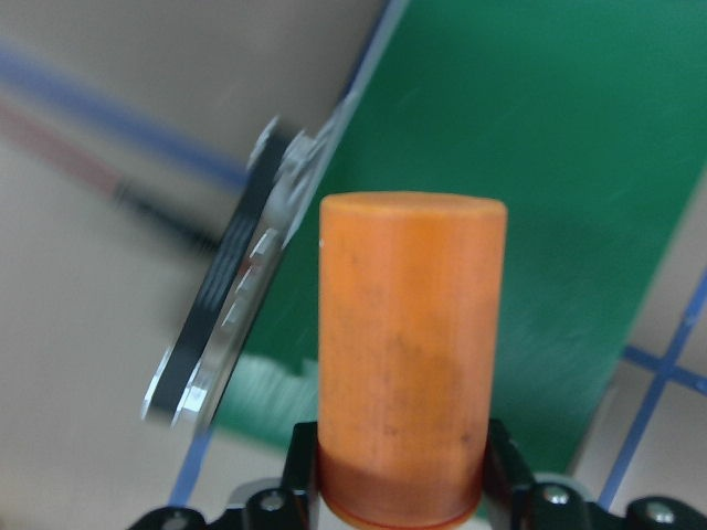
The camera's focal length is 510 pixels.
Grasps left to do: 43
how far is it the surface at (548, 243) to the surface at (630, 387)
Around 15.4 cm, point to point.
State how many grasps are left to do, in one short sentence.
There are 43 grasps left to do.
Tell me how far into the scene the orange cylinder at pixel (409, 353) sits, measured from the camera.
Its depth is about 11.7 cm.
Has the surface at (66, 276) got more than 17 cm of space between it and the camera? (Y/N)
Y
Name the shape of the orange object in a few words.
A cylinder
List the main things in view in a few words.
Orange cylinder, black gripper, green panel, black belt on a metal pulley, blue lines
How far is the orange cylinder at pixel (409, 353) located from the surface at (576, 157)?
~14.0 cm
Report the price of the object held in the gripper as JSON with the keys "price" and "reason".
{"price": null, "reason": "The price can't be told from the photo."}
